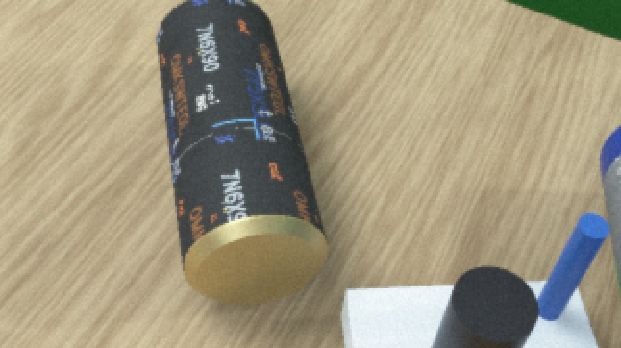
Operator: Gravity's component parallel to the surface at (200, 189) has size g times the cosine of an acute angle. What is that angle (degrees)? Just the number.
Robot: 48
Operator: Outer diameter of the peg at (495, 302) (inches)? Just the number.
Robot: 1
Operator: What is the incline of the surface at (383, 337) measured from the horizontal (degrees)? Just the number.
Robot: 0
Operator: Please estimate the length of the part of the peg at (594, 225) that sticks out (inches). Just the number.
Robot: 2
